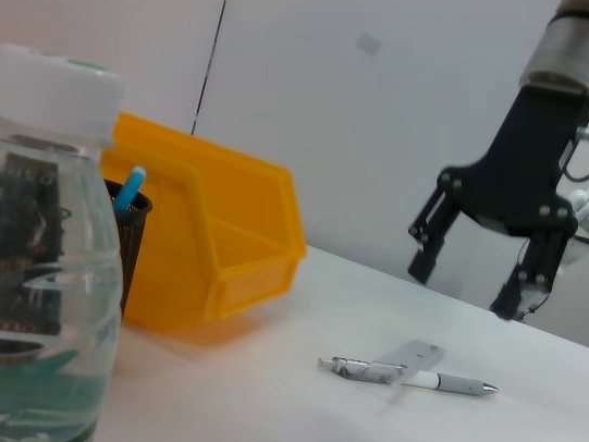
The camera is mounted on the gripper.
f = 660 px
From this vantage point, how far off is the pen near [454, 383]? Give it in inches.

Somewhere near 19.7 in.

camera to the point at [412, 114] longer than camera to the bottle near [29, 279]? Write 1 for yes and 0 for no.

1

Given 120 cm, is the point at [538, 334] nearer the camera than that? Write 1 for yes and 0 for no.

1

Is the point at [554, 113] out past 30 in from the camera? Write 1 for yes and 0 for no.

0

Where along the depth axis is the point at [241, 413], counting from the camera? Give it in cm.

I'd estimate 38.6 cm.

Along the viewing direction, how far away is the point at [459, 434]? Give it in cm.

Around 43.5 cm.

